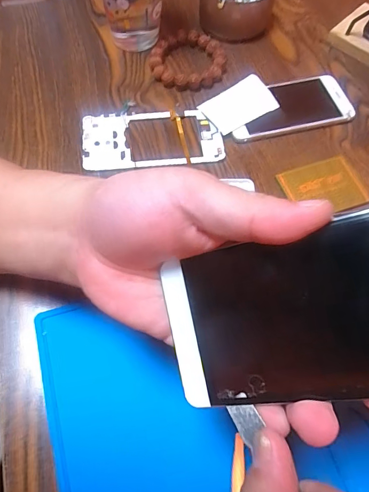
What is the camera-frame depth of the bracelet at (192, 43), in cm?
42.1
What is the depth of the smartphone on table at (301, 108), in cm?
39.4
